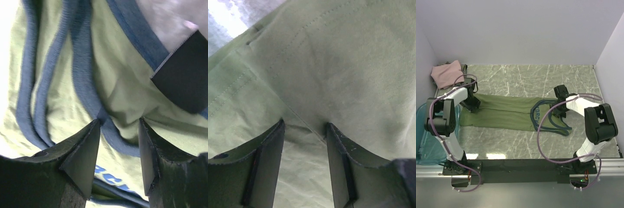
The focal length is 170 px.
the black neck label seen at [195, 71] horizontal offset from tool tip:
4.9cm to the right
